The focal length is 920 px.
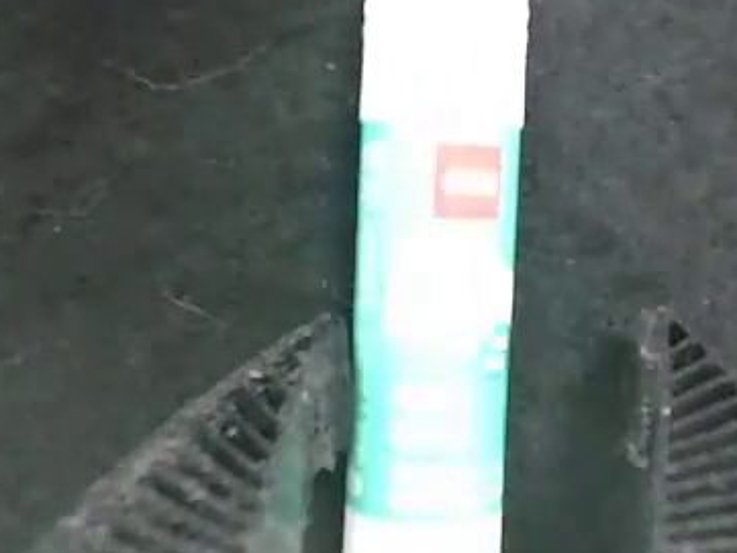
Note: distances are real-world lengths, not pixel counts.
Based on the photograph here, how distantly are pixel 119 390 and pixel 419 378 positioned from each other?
0.151ft

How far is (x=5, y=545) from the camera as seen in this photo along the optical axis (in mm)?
142

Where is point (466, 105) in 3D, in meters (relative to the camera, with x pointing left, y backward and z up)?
(-0.014, -0.128, 0.024)

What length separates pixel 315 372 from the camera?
0.119 metres

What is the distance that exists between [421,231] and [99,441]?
0.057 meters

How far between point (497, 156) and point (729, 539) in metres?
0.060

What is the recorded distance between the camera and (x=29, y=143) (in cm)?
13.9

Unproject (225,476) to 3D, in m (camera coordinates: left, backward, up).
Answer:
(0.015, -0.103, -0.022)

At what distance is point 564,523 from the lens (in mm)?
143

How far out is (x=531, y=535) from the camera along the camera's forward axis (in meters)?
0.143

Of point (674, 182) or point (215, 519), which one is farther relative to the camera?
point (674, 182)

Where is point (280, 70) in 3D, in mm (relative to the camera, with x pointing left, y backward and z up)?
(13, -139, 31)

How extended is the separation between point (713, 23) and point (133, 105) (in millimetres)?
89

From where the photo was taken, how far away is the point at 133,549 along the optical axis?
0.095 m

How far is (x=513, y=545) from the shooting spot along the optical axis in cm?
14.3

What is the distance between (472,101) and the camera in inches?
5.02

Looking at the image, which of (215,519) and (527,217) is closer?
(215,519)

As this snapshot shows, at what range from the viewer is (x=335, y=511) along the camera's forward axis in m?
0.135

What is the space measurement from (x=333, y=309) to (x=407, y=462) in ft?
0.087

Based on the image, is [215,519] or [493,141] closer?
[215,519]
